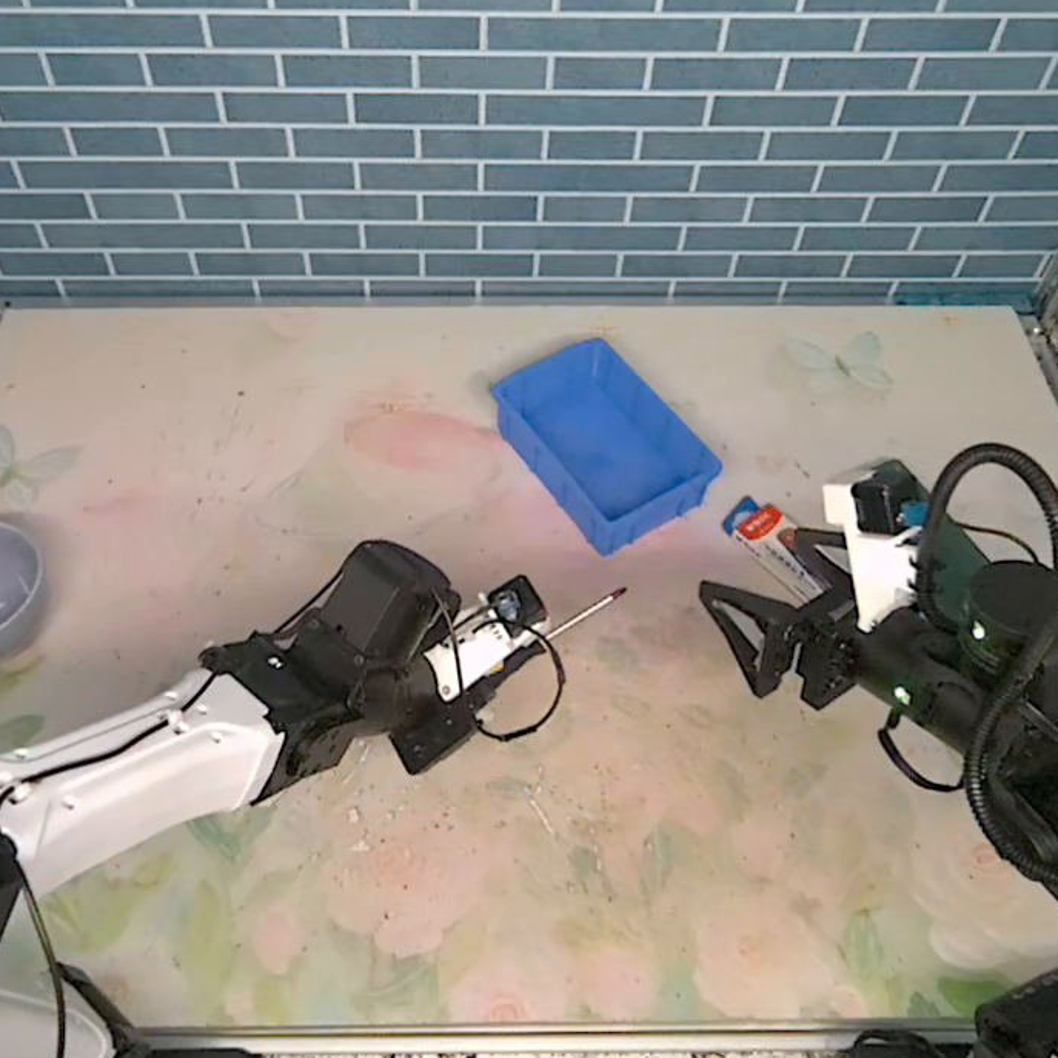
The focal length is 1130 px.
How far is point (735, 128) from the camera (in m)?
1.100
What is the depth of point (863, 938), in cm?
83.1
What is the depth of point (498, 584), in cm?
76.8
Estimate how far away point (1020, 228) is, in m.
1.202
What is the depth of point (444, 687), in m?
0.774
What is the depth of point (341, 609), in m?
0.681
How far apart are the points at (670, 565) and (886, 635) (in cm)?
36.4
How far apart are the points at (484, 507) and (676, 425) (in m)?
0.198
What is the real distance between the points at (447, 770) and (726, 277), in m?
0.630
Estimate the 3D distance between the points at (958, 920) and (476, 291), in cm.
75.6
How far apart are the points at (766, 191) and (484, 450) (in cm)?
39.0
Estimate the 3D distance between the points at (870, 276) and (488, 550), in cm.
54.4
